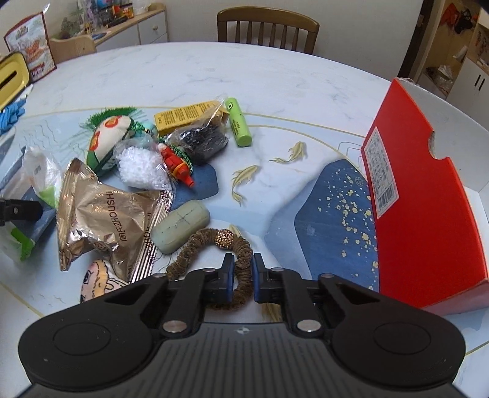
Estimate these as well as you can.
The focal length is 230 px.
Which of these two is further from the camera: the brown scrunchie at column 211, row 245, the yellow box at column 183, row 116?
the yellow box
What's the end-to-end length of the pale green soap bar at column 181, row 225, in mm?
51 mm
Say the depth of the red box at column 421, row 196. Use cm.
13.2 cm
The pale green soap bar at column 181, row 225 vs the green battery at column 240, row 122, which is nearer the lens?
the pale green soap bar
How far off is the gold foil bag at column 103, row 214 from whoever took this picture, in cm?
14.8 cm
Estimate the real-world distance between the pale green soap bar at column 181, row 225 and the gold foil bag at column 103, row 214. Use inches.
2.4 in
